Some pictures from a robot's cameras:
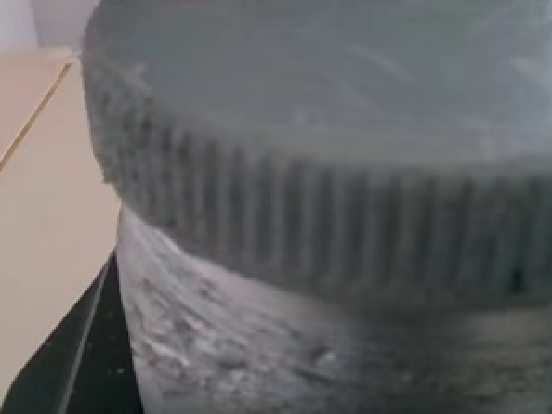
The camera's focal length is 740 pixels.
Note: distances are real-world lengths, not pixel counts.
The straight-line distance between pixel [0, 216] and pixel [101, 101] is 43cm.
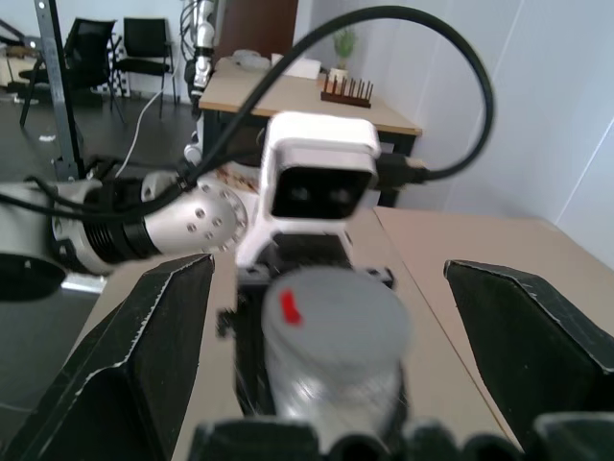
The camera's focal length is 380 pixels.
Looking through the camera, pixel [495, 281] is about 8cm away.
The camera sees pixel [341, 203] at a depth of 17cm.
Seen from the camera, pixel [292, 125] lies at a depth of 15cm.
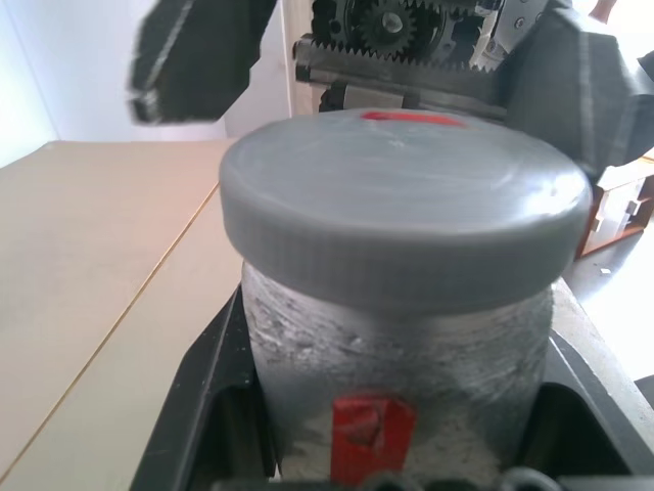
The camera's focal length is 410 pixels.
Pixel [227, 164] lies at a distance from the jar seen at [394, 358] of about 4cm.
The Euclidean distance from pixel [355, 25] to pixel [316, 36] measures 1cm.
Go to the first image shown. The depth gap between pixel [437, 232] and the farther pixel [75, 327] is 2cm.
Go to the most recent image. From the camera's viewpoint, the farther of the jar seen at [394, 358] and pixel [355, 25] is pixel [355, 25].
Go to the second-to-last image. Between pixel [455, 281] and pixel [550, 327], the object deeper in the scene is pixel [455, 281].
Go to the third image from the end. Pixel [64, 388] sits 7cm from the camera.
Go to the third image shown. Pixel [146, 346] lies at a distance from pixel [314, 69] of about 27cm.
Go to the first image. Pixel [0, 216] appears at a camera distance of 46cm.
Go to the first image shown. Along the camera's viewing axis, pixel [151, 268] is 6cm out.
